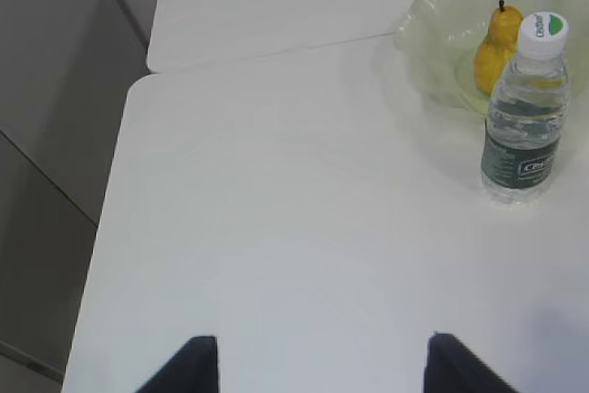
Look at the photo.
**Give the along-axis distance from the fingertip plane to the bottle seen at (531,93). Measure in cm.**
Roughly 31.7 cm ahead of the tips.

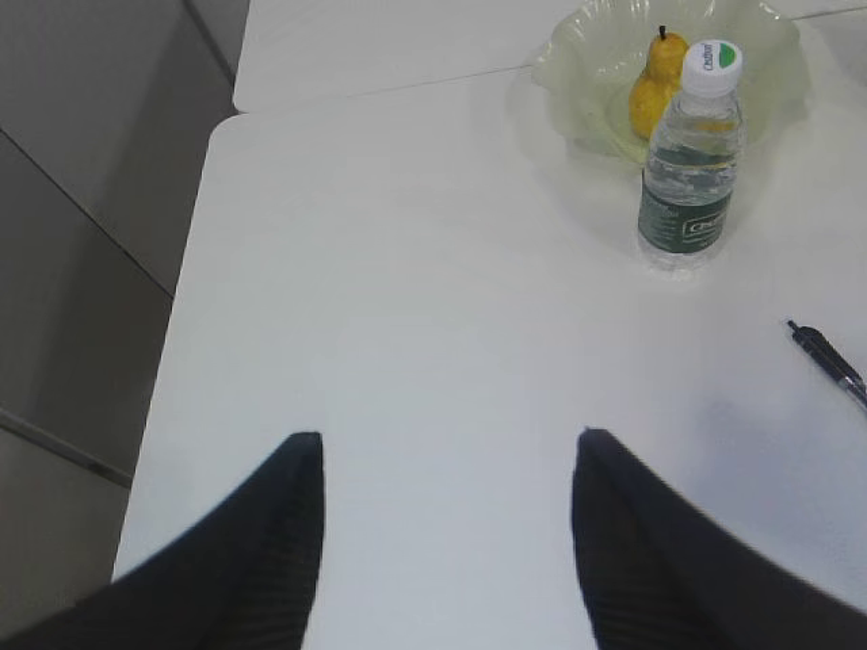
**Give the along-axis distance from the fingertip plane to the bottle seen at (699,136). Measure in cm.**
Roughly 31.7 cm ahead of the tips.

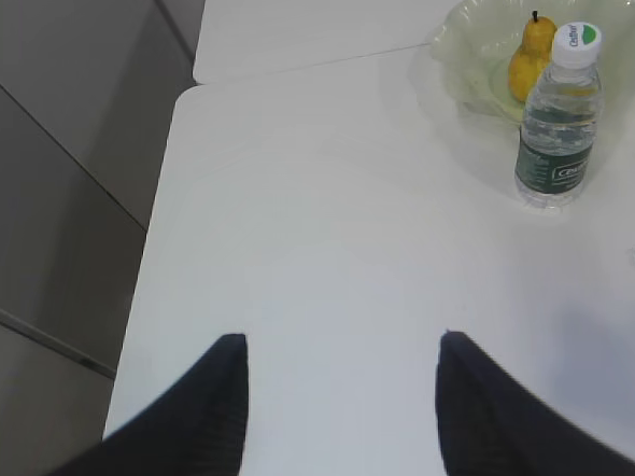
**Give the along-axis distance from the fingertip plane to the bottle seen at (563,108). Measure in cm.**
Roughly 31.4 cm ahead of the tips.

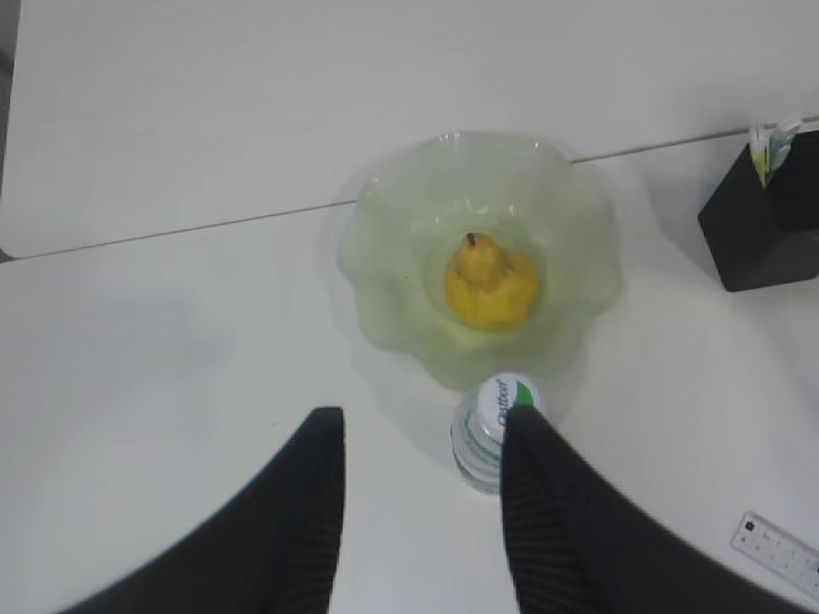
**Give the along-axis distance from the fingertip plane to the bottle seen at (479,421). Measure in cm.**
Roughly 17.8 cm ahead of the tips.

